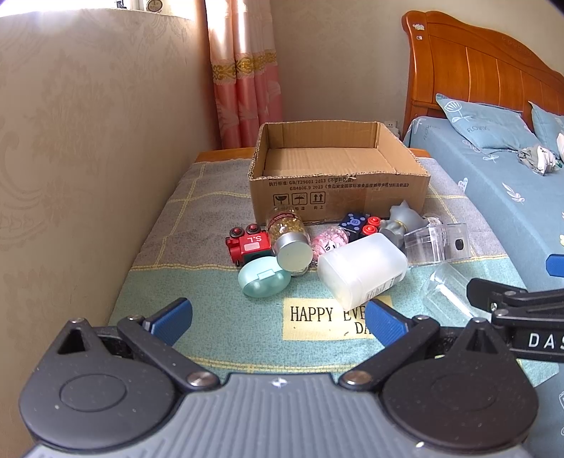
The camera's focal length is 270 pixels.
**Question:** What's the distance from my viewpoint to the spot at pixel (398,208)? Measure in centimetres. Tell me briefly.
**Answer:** The camera sees the spot at pixel (398,208) at a depth of 33.5cm.

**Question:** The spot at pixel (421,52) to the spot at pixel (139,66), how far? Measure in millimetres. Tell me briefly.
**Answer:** Going straight from the spot at pixel (421,52) to the spot at pixel (139,66) covers 1314mm.

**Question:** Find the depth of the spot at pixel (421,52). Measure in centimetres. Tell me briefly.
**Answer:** From where the picture was taken, the spot at pixel (421,52) is about 99.3cm away.

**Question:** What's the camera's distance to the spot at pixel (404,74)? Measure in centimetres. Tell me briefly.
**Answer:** The estimated depth of the spot at pixel (404,74) from the camera is 120.4cm.

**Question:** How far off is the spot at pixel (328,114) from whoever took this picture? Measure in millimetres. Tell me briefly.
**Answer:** The depth of the spot at pixel (328,114) is 1392mm.

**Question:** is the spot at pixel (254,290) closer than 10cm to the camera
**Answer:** no

